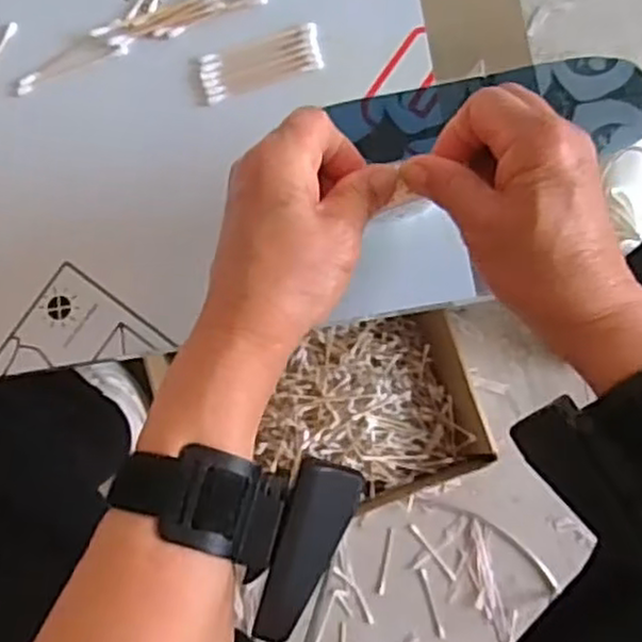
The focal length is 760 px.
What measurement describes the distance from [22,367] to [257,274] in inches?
8.17

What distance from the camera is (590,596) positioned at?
386mm

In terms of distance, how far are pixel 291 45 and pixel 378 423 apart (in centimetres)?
47.7

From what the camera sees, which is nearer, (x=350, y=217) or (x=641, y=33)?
(x=350, y=217)

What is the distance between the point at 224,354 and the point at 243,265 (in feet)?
0.120

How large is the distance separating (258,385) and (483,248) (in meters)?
0.109

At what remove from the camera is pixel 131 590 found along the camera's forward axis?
0.276 meters

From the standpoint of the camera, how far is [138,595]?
0.904 ft

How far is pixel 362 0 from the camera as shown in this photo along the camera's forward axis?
435 millimetres

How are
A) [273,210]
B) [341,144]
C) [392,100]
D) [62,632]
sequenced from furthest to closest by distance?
[392,100] > [341,144] > [273,210] > [62,632]

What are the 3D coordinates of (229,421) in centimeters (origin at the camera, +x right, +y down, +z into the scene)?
(-3.5, 3.8, 29.9)

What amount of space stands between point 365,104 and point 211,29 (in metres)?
0.104

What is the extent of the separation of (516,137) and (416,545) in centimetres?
63.5

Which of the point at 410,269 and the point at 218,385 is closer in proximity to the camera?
the point at 218,385

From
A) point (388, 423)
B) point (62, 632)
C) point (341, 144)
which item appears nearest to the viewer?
point (62, 632)

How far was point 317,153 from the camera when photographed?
0.328m

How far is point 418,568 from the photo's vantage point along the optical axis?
0.855 meters

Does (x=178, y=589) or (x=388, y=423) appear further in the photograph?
(x=388, y=423)

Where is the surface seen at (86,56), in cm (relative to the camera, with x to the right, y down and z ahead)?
(-14.2, -16.0, 44.5)

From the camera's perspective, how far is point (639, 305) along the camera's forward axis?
0.997 feet

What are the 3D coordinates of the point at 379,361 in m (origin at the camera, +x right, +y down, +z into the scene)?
(0.062, 0.041, 0.827)

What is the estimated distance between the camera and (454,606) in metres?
0.842

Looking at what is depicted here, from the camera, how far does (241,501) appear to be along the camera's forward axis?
0.295 metres
